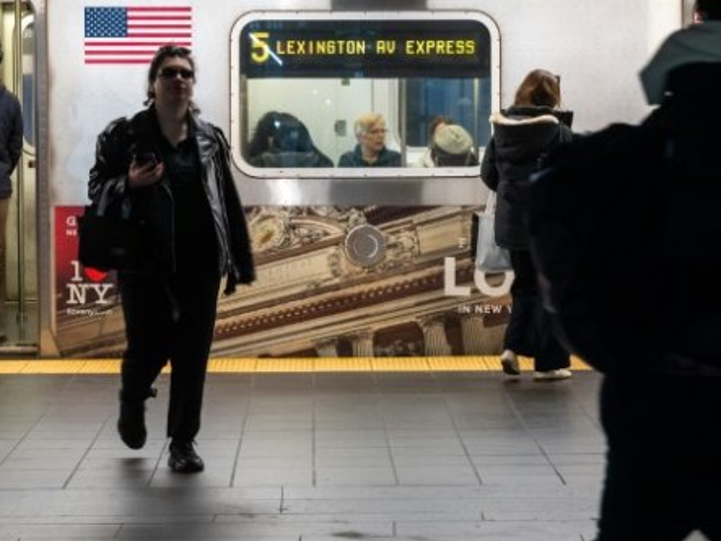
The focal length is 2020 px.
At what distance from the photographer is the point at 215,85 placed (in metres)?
11.0

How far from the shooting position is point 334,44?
11.0m

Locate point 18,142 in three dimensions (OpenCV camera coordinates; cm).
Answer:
(-188, -70, 1105)

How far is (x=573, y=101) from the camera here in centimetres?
1102

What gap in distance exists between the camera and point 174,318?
25.3 feet

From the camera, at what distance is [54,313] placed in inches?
437

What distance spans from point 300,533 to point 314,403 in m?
2.93

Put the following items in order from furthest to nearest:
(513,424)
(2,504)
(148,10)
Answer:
(148,10) → (513,424) → (2,504)

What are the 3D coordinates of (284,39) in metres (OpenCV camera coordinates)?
(-0.42, -1.25, 10.95)

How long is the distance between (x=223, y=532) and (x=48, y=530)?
600mm

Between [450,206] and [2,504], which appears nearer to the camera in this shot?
[2,504]

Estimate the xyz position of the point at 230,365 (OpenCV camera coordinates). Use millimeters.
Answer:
(-703, 514, 10879)

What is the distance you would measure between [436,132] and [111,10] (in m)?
1.89

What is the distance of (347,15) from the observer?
10947 mm

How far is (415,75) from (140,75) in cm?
150

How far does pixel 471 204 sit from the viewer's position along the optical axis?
36.2ft

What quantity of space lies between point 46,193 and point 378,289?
189 cm

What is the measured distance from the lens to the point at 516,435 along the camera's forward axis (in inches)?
342

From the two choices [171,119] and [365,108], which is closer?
[171,119]

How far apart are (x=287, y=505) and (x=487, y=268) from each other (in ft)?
11.9

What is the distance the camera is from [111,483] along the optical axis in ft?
25.0

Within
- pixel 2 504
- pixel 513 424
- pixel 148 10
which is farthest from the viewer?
pixel 148 10

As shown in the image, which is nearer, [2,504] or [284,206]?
[2,504]
